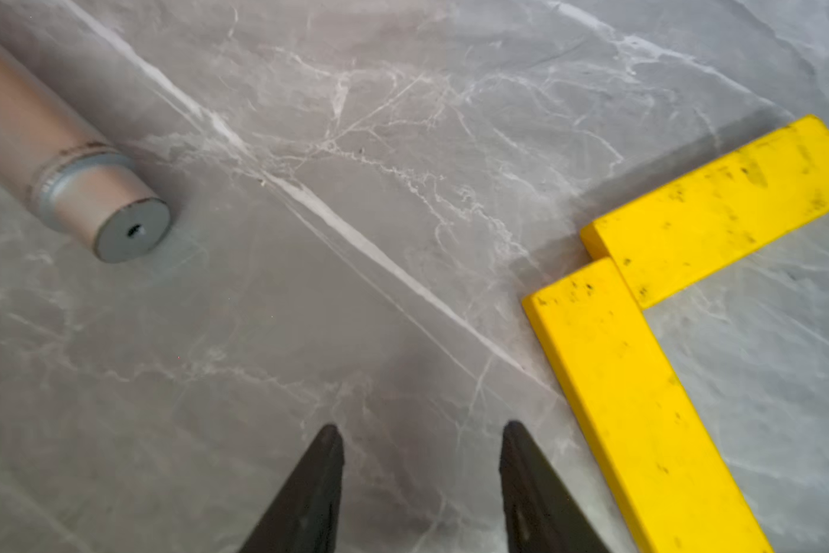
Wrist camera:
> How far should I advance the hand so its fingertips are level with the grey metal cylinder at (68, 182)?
2.1 inches.
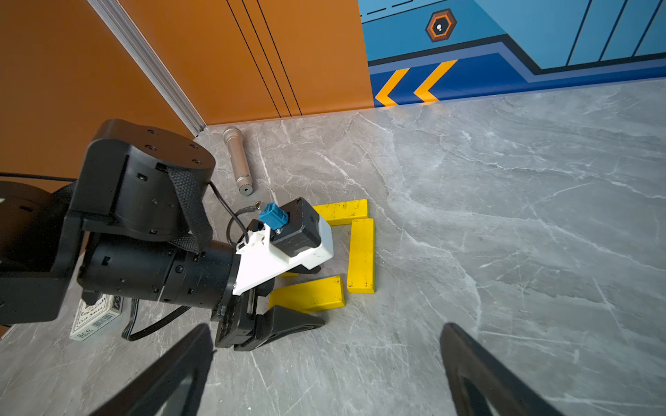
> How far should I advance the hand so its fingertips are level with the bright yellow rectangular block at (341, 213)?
9.1 inches.
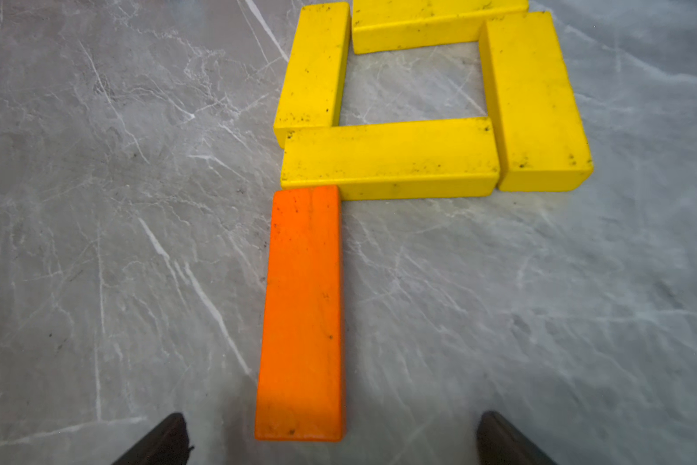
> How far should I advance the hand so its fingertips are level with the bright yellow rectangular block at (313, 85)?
4.3 inches.
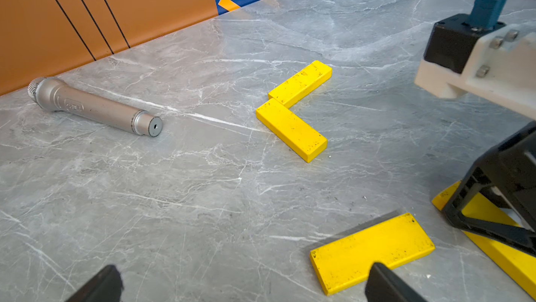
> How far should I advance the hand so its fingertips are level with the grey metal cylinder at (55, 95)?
11.4 inches.
